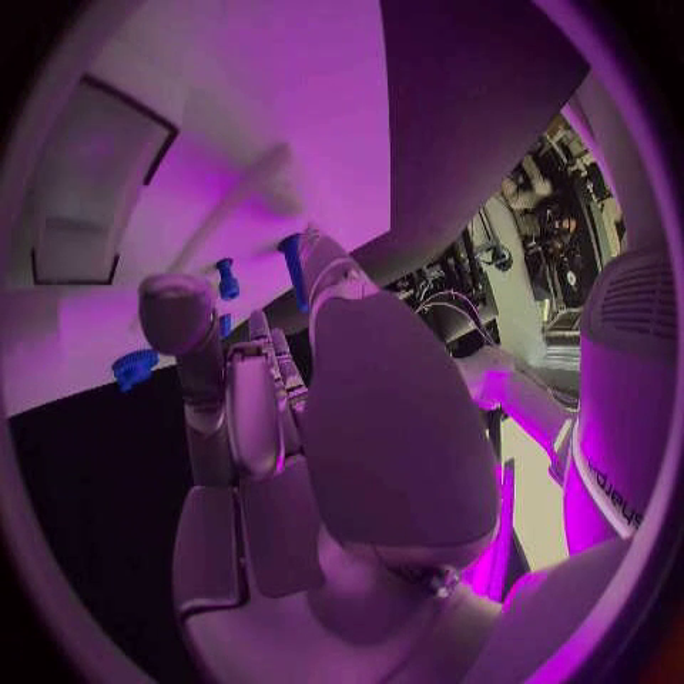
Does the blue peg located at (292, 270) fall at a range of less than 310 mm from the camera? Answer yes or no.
yes
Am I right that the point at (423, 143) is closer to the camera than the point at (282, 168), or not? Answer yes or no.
no
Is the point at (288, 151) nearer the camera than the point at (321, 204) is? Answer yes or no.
yes
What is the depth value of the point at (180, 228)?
about 72 mm
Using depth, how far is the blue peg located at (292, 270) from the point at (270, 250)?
about 24 mm
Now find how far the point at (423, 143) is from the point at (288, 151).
about 94 mm
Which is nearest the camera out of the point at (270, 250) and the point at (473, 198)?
the point at (270, 250)
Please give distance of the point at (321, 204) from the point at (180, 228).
about 86 mm
